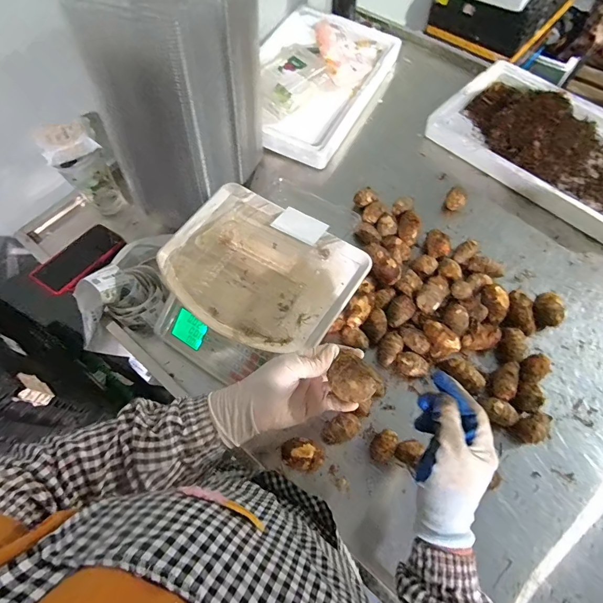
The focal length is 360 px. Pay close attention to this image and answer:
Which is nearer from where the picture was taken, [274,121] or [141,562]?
[141,562]

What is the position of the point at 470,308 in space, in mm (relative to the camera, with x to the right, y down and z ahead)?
(296, 12, 640)

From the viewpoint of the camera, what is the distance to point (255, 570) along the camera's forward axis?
0.24m

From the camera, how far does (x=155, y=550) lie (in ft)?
0.71

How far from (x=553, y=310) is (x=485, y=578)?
43.3 centimetres

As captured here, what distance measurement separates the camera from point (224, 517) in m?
0.27

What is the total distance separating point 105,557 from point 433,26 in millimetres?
2059

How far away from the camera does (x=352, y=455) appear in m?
0.58

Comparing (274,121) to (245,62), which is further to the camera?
(274,121)

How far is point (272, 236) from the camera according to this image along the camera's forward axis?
1.989 ft

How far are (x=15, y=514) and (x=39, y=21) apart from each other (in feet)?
2.41

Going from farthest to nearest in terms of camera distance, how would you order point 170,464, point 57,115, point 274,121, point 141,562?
1. point 274,121
2. point 57,115
3. point 170,464
4. point 141,562

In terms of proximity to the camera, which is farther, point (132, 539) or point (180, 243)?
point (180, 243)

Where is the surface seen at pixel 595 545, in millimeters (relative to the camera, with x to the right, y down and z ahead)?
(428, 355, 532)

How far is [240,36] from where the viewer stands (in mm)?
603

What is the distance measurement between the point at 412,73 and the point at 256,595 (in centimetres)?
111.8

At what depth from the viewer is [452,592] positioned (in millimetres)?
324

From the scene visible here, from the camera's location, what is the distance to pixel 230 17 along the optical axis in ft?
1.81

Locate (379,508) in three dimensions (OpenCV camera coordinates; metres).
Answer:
(0.158, 0.421, 0.740)

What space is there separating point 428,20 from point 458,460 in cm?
192.6

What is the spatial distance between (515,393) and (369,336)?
0.24m

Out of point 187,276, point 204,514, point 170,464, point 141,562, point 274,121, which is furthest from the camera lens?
point 274,121

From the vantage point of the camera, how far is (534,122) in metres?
0.77
